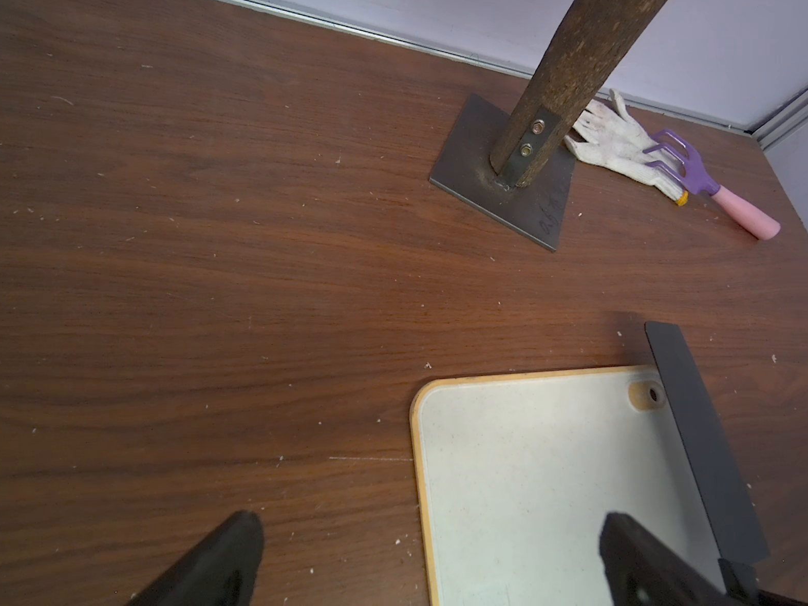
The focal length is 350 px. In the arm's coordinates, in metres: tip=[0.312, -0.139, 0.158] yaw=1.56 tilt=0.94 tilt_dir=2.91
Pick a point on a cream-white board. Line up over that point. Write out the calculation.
Cream-white board: pixel (540, 450)
Where the gripper would land: (365, 499)
Error right in the image ≈ 0.128 m
Error up in the image ≈ 0.029 m
Image right, in the arm's axes = (cos(yaw), sin(yaw)) = (cos(1.56), sin(1.56)) = (0.011, 1.000)
Image up, in the arm's axes = (-sin(yaw), cos(yaw)) = (-1.000, 0.011)
Move = error right × image right + error up × image up = 0.128 × (0.011, 1.000) + 0.029 × (-1.000, 0.011) = (-0.028, 0.128) m
Target = tip + move = (0.312, -0.139) + (-0.028, 0.128) = (0.284, -0.011) m
Distance to move = √((-0.028)² + 0.128²) = 0.131 m
Lined up already (within 0.02 m)? 0.131 ≥ 0.02, so no
